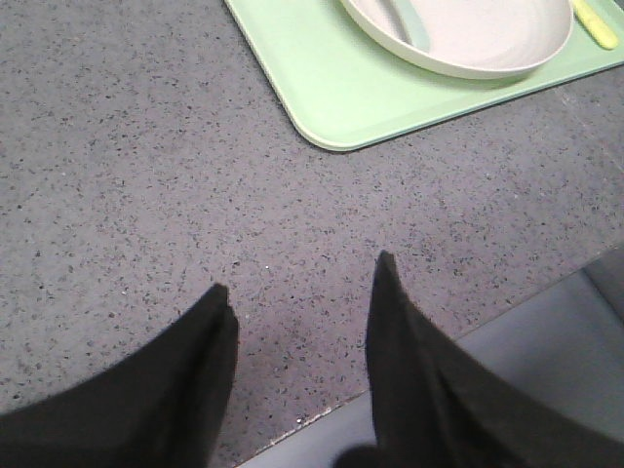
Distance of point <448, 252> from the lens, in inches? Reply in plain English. Point <448, 252> lies at roughly 12.6 inches from the camera.
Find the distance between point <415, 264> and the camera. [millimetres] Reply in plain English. Point <415, 264> has a depth from the camera of 310 millimetres.
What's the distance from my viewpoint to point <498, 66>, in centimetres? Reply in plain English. From the lens, point <498, 66> is about 40.7 centimetres away.
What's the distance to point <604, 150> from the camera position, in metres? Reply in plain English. In camera coordinates, point <604, 150> has a depth of 0.395 metres.
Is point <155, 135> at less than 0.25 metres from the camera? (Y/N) N.
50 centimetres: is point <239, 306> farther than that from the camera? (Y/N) N.
